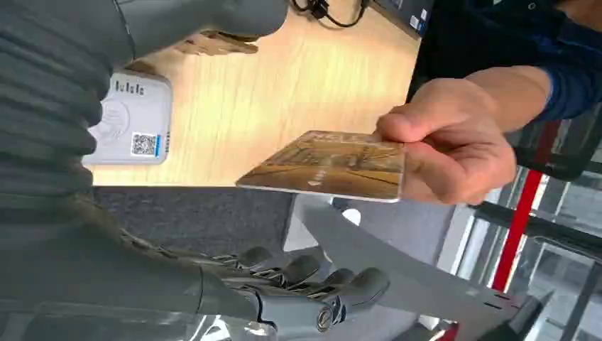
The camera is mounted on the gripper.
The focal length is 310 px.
(1) Which is farther away in this picture, point (360, 251) or point (455, 266)?
Solution: point (455, 266)
(2) How far away from the viewer does point (416, 302) sit, in cm?
Solution: about 112 cm
(3) Give me the range from the camera to point (177, 69). (Unit: cm)
Solution: about 32 cm
(4) Distance from point (150, 176) to point (578, 192), in cm?
Solution: about 385 cm
(5) In terms of distance to the camera, which is greater: point (150, 176) or point (458, 232)?
Solution: point (458, 232)
(6) how far apart point (416, 302) and point (360, 251)
(Unit: cm)
Solution: about 30 cm
(7) Tell me the distance from the viewpoint to point (578, 192). (Unit: cm)
Solution: about 293 cm
(8) What distance is there between point (455, 266) and point (458, 232), in cm?
Solution: about 38 cm
